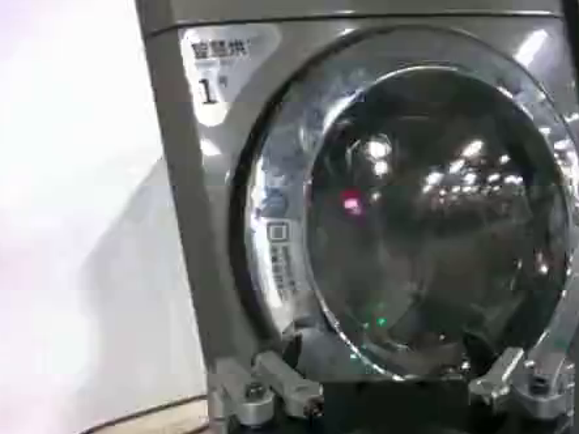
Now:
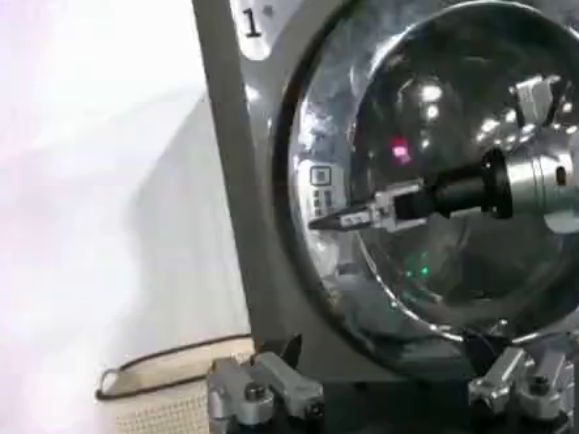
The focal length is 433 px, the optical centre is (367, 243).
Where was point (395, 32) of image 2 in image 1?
[345, 95]
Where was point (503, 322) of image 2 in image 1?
[466, 365]
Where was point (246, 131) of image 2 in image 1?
[202, 191]
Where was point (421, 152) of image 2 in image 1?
[372, 205]
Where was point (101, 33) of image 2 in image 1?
[58, 98]
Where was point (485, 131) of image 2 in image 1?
[431, 183]
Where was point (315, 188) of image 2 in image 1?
[273, 245]
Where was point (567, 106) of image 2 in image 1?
[504, 157]
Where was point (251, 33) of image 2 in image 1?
[207, 101]
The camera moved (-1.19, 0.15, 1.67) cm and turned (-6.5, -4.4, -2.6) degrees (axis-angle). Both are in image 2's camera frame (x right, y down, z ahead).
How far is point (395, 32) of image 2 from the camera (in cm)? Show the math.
Same point in image 1: (345, 95)
Lens distortion: small
Corrected for the turn = (345, 95) rotated by (6.5, 4.4, 2.6) degrees = (386, 38)
Parallax in x = 386 − 395 = -9 px, too small to triangulate
Estimated depth ≈ 51.0 cm
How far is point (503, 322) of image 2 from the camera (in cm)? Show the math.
Same point in image 1: (466, 365)
Lens distortion: small
Corrected for the turn = (466, 365) rotated by (6.5, 4.4, 2.6) degrees = (494, 320)
Parallax in x = 494 − 503 = -9 px, too small to triangulate
Estimated depth ≈ 59.0 cm
